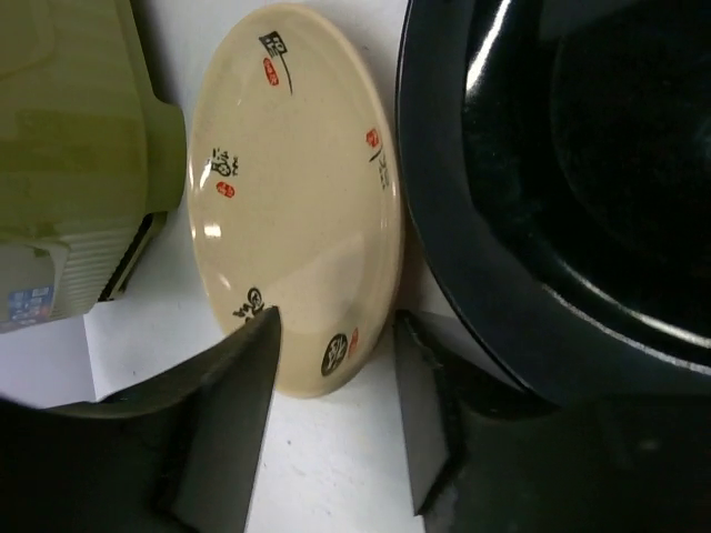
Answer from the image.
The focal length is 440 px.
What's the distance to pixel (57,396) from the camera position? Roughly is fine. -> Roughly 65 cm.
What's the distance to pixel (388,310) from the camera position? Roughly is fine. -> Roughly 13 cm.
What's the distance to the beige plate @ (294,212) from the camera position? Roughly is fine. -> Roughly 19 cm.
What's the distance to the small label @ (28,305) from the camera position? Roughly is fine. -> Roughly 36 cm.
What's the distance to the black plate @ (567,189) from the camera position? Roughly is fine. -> Roughly 10 cm.
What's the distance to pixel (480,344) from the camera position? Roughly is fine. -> Roughly 11 cm.
